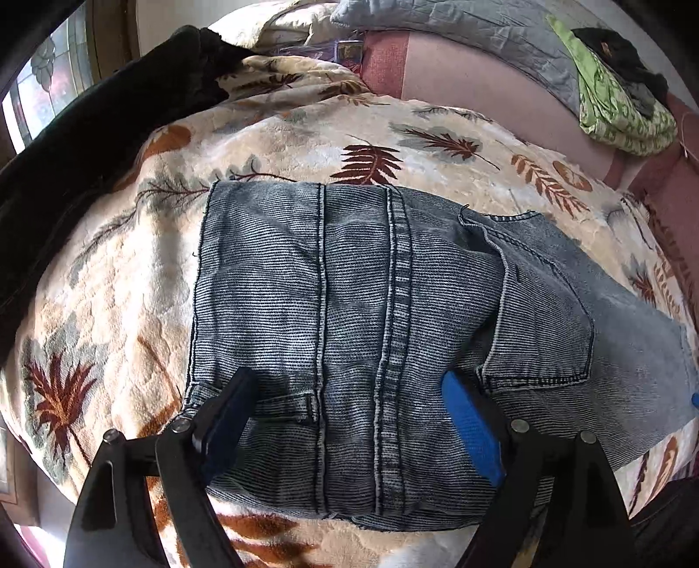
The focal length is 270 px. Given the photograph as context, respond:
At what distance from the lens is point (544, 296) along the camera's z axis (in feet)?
0.410

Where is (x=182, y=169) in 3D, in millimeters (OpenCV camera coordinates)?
(-168, -134, 211)

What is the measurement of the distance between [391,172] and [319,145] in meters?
0.086

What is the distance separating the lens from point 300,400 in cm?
10.6

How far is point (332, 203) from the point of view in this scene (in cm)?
14.0

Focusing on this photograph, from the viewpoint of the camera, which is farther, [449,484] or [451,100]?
[451,100]

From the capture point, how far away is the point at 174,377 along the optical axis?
0.385 ft

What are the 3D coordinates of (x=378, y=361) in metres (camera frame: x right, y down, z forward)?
(0.013, 0.026, 0.113)

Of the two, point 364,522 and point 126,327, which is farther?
point 126,327

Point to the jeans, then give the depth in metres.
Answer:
[350,306], 0.122 metres

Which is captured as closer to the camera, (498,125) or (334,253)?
(334,253)

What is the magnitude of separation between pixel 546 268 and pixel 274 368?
0.600 feet

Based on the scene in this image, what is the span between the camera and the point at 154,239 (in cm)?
15.2

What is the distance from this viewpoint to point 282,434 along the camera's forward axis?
98 millimetres

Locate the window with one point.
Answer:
(48, 83)

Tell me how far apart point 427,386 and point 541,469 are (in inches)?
2.60

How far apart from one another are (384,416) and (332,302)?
0.055m

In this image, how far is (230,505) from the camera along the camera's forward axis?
0.088 metres

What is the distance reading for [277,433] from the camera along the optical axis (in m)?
0.097
